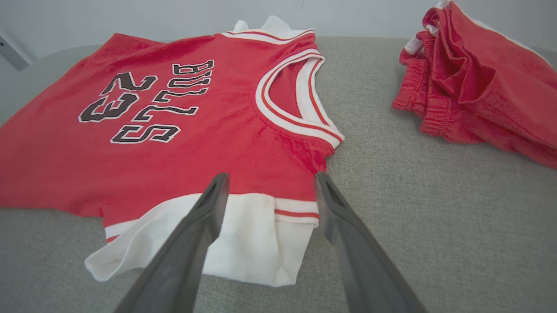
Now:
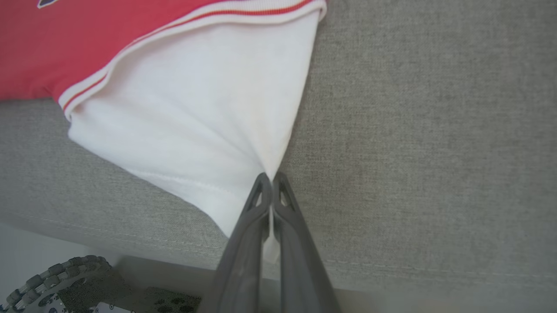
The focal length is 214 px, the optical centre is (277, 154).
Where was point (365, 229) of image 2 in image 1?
out of view
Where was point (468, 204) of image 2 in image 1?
out of view
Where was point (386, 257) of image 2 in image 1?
out of view
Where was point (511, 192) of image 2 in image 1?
out of view
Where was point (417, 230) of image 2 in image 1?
out of view
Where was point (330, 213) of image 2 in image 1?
out of view
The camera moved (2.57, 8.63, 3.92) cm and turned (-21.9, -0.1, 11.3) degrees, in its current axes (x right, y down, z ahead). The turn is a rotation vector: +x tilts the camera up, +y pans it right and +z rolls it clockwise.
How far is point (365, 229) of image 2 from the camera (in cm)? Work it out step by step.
Match in image 1: out of view, so can't triangulate
Depth by eye ≈ 11.5 cm
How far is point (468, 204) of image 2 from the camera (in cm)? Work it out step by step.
Match in image 1: out of view, so can't triangulate
Depth by eye ≈ 10.3 cm
